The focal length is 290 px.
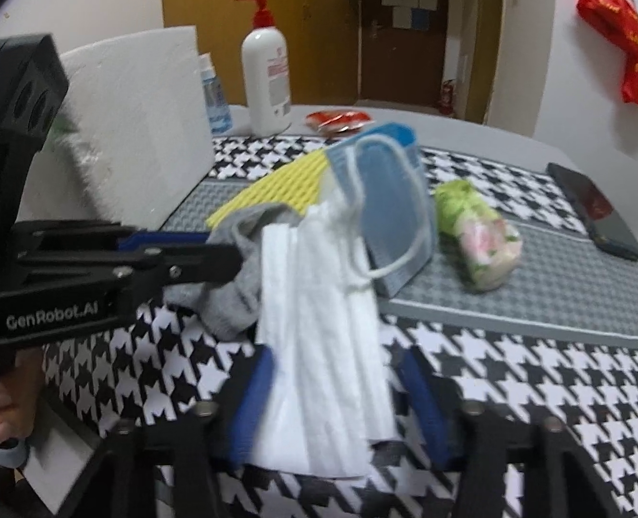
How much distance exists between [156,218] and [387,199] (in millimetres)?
188

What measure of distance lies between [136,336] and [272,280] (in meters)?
0.096

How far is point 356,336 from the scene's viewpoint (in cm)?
11.0

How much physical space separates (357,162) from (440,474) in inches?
5.09

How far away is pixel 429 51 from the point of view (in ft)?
8.863

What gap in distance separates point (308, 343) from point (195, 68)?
269 mm

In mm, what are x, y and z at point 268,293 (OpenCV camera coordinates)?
(-23, 15, 129)

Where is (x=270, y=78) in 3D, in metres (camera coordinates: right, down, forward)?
(-0.062, -0.219, 0.304)

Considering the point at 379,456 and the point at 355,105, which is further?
the point at 355,105

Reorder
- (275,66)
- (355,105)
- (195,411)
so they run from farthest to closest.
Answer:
(355,105)
(275,66)
(195,411)

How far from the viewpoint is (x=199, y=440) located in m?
0.060

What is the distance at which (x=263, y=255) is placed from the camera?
0.136m

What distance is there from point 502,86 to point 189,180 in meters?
1.830

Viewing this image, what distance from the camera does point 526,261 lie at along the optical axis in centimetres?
17.0

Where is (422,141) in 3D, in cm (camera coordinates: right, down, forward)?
(12.5, -14.7, 32.6)

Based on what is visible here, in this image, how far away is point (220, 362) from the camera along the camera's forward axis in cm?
13.3

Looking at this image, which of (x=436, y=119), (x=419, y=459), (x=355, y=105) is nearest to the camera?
(x=419, y=459)

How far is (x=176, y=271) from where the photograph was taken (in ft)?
0.369

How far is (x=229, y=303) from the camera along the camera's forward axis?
0.434ft

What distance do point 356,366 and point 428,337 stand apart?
0.052 metres

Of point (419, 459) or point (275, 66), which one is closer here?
point (419, 459)

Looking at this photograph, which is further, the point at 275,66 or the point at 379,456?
the point at 275,66

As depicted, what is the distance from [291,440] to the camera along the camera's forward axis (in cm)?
9.9
